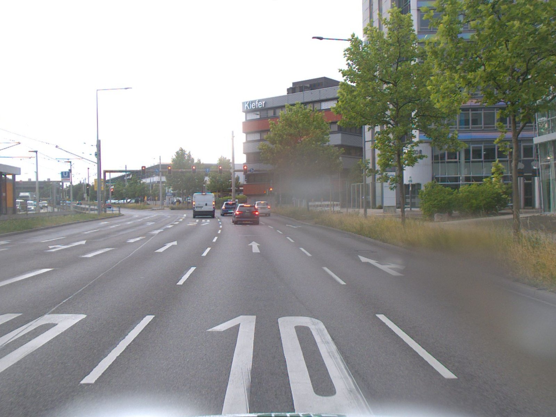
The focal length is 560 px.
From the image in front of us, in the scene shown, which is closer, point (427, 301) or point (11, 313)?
point (11, 313)

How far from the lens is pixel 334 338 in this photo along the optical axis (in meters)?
6.79

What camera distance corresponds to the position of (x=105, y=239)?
24216 mm

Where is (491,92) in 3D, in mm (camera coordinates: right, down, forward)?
(5143, -2664, 13583)

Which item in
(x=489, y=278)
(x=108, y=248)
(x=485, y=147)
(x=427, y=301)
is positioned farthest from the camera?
(x=485, y=147)

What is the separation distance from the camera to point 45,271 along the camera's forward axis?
1286 cm

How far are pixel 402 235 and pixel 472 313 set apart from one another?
491 inches

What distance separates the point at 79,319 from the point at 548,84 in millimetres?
11451

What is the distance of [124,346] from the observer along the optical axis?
6.22 meters

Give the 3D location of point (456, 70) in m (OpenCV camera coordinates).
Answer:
(4.10, -3.03, 12.94)

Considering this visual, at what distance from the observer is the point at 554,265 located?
36.3 ft

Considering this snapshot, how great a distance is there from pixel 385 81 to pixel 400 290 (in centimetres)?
1632

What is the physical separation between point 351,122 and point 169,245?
384 inches

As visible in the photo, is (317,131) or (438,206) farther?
(317,131)

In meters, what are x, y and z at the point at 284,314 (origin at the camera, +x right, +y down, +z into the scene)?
(0.10, 1.47, 8.15)

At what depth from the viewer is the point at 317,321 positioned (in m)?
7.62

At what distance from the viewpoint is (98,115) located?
5149cm

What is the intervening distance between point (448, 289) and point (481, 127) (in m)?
54.7

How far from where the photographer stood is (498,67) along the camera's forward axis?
13854 mm

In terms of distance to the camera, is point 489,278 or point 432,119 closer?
point 489,278

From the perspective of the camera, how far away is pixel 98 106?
5151 cm

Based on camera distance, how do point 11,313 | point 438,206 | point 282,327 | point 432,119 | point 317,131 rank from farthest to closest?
1. point 317,131
2. point 438,206
3. point 432,119
4. point 11,313
5. point 282,327

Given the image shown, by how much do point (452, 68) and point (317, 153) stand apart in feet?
119
